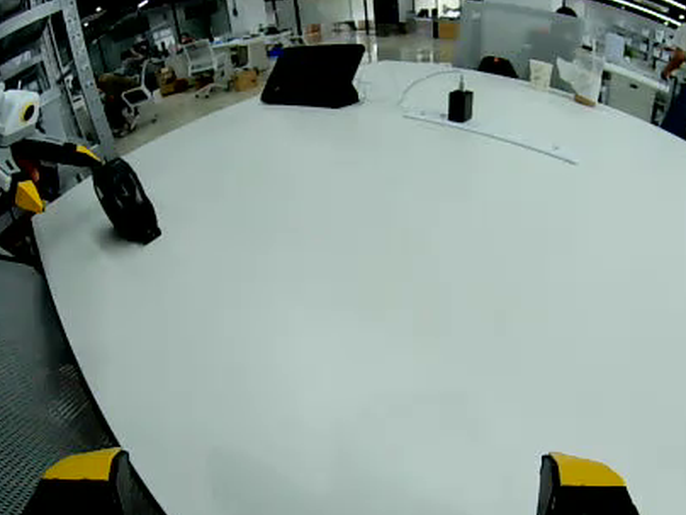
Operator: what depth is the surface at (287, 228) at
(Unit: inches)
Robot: 13.3 inches.
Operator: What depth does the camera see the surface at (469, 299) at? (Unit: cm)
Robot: 25.3 centimeters.
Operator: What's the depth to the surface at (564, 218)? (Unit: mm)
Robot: 325 millimeters.
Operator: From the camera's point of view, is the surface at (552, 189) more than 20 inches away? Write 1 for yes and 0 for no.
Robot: 0
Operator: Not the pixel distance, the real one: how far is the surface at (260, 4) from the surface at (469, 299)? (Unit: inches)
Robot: 250.4 inches.
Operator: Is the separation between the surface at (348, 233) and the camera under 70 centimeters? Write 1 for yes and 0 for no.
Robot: 1
